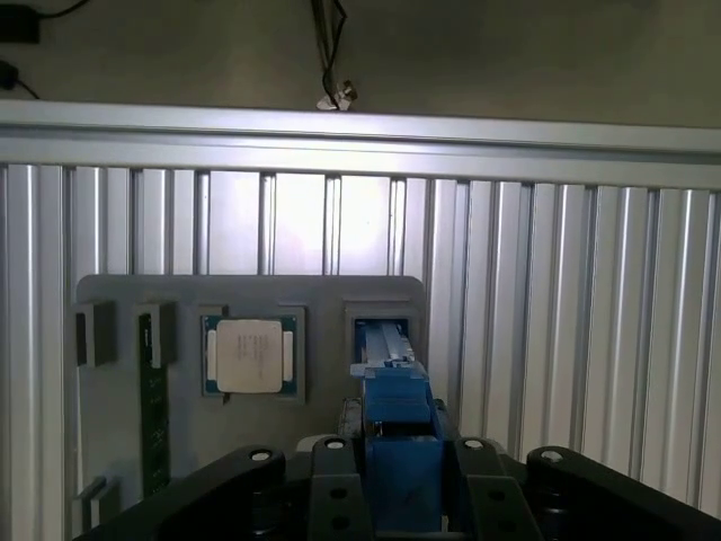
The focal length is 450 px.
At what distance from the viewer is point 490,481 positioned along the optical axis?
0.290 feet

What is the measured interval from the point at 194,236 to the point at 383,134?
5.09 inches

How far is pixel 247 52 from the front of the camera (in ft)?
3.46

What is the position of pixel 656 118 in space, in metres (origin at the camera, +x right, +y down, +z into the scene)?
(0.737, -0.390, 1.089)

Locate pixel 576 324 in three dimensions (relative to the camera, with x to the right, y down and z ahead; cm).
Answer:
(13.6, 3.0, 27.6)

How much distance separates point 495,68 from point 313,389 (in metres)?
1.05

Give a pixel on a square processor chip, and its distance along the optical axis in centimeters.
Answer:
(250, 354), 25.1 centimeters

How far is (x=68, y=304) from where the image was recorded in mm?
266

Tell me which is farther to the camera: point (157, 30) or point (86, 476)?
point (157, 30)

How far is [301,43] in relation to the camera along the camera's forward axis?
1.06m

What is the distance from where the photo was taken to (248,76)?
105.7 cm

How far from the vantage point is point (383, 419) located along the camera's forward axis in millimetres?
120

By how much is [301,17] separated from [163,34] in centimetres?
33.1

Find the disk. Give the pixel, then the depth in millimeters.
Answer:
[393, 398], 126 millimeters

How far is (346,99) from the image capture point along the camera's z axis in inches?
28.83

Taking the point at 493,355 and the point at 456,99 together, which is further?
the point at 456,99

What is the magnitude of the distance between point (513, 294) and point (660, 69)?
3.828ft

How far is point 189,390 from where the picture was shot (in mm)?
265
